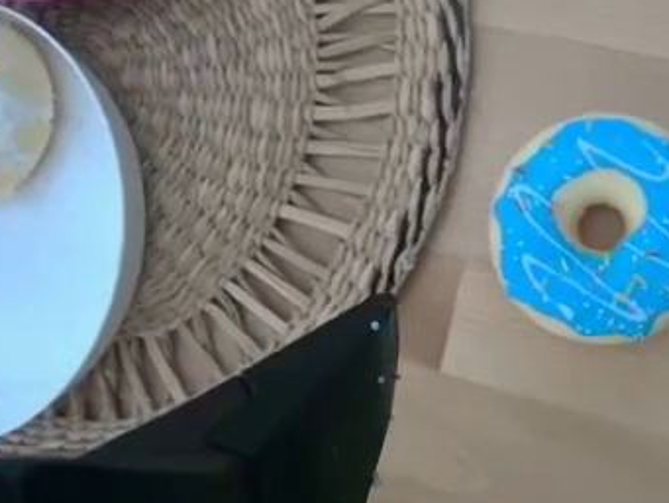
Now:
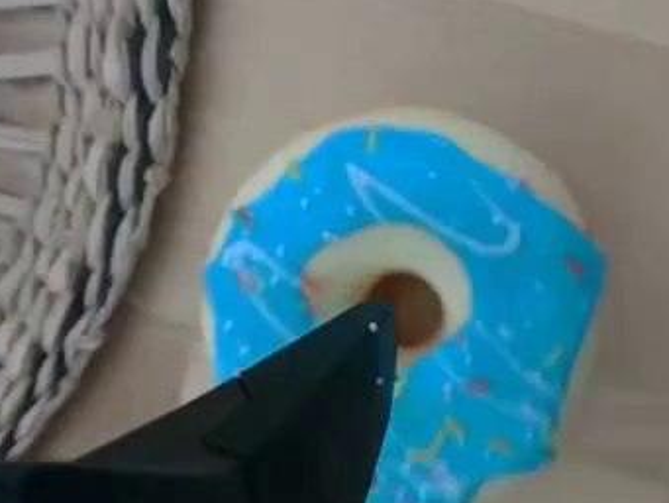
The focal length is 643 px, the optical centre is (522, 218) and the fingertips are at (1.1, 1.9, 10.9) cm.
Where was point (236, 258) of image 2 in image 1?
[516, 192]
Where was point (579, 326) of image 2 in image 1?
out of view
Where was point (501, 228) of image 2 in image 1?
[661, 166]
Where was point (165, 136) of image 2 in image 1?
[454, 141]
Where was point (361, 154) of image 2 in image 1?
[584, 132]
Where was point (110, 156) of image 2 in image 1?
[423, 155]
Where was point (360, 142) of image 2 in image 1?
[582, 126]
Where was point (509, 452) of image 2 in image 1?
out of view
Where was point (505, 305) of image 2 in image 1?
[666, 207]
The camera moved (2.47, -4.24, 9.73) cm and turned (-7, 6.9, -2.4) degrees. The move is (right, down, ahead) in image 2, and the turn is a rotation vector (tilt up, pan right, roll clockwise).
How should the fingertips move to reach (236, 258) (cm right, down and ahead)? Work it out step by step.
Match in image 1: (516, 192)
Lens distortion: small
With the camera's turn undone = (516, 192) rotated by (7, -6.9, 2.4) degrees = (440, 110)
Shift in x = 440 - 236 = 204 px
Pixels from centre = 440 - 522 = -82 px
Depth = (focal length · move right - pixels from centre · move ahead) / shift = (643 · 2.47 - (-82) · 9.73) / 204 = (1588.21 - (-797.86)) / 204 = 2386.07 / 204 = 11.7 cm
Right of the camera = (x - centre x) · depth / focal length = (236 - 522) · 11.7 / 643 = -5.2 cm
Down from the camera = (y - centre y) · depth / focal length = (258 - 218) · 11.7 / 643 = 0.7 cm
Offset = (right, down, depth) - fingertips = (-5.2, 0.7, 11.7) - (1.1, 1.9, 10.9) = (-6.3, -1.2, 0.8) cm
Would closing now pinch that exact spot? no
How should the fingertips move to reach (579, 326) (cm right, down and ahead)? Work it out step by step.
Match in image 1: out of view, so can't triangulate
Depth by eye ≈ 11.8 cm
Right of the camera = (x - centre x) · depth / focal length = (579 - 522) · 11.8 / 643 = 1.0 cm
Down from the camera = (y - centre y) · depth / focal length = (326 - 218) · 11.8 / 643 = 2.0 cm
Offset = (right, down, depth) - fingertips = (1.0, 2.0, 11.8) - (1.1, 1.9, 10.9) = (-0.1, 0.1, 0.9) cm
Would closing now pinch that exact spot? maybe
